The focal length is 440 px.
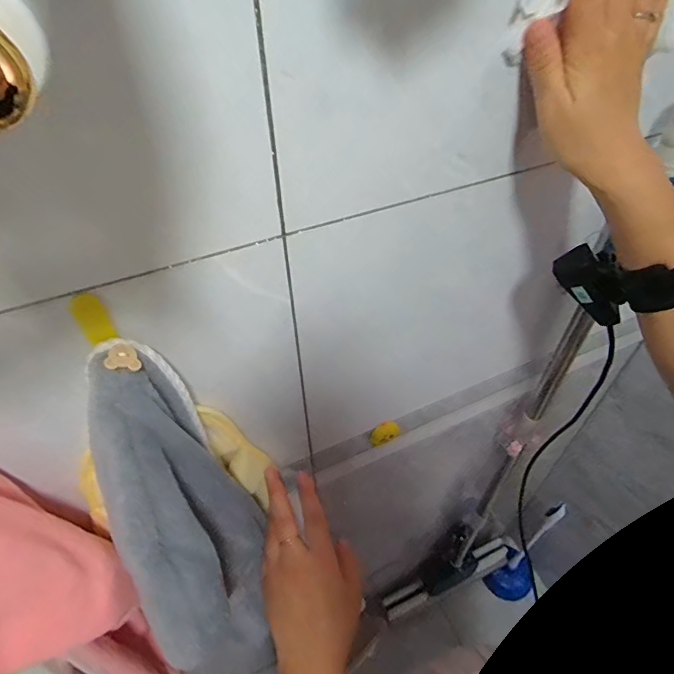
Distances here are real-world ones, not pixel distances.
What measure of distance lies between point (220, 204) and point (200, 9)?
9.7cm

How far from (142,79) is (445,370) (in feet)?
1.335

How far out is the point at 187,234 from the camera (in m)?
0.267

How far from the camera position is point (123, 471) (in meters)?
0.273

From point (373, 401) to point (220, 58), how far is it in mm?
382

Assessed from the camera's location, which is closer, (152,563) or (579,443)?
(152,563)

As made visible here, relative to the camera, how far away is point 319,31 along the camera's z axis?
0.227 meters

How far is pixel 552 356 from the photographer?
57.3cm

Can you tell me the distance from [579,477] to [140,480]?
86.4 cm

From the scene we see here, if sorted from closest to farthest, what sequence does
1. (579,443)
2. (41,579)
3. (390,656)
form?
(41,579) → (579,443) → (390,656)

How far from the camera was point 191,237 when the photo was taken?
0.885 feet

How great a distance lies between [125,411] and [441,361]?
0.342m

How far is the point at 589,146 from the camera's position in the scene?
0.289m

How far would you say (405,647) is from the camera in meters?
1.005

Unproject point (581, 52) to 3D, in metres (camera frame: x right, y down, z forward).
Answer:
(0.150, -0.174, 0.270)

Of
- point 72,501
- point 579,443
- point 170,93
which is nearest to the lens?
point 170,93

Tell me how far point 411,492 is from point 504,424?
40.4 cm

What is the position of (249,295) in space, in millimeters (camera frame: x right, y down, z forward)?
(-64, -30, 322)

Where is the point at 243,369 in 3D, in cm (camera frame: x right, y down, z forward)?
(-7.8, 2.7, 36.7)

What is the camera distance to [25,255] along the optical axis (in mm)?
233

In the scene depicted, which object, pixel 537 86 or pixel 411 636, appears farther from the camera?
pixel 411 636

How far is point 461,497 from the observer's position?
976mm

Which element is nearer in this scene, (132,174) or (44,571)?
(132,174)
